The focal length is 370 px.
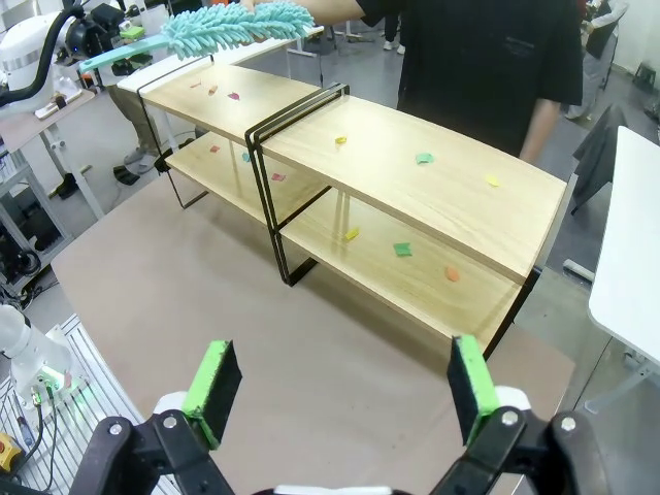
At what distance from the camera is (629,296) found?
2.154ft

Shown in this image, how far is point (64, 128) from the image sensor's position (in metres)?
3.40

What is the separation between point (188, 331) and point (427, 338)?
18.51 inches

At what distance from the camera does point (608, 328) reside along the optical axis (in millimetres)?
617

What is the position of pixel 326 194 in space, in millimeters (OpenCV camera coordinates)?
(-8, -115, 708)

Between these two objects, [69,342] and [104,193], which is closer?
[69,342]

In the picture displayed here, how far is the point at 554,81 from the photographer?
618 millimetres

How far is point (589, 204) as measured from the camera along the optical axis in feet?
5.73

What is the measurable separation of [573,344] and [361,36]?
4375mm

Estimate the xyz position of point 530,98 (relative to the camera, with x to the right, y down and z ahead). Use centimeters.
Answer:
(42.7, -33.3, 66.6)

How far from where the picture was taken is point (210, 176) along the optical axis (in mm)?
762

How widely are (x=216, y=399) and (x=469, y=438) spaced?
8.0 centimetres

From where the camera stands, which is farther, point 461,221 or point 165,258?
point 165,258

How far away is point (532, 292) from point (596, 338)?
353 mm

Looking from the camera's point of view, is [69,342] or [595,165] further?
[595,165]

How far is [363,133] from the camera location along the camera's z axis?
515mm

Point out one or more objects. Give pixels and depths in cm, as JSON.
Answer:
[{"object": "person", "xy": [486, 61], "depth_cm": 66.2}]

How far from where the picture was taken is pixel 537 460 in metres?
0.08
